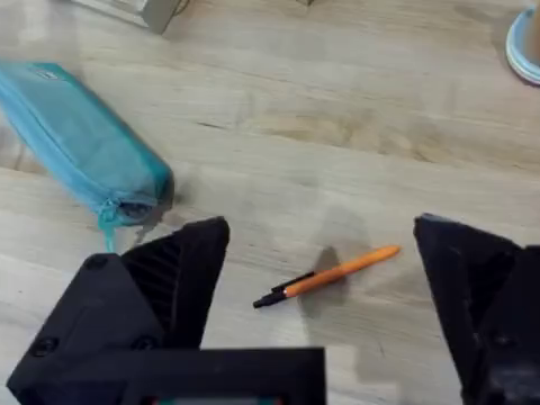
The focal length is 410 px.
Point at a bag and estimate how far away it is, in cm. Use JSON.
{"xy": [84, 145], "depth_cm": 36.4}
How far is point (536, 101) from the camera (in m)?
0.397
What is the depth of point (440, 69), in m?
0.417
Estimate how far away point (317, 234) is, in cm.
39.8
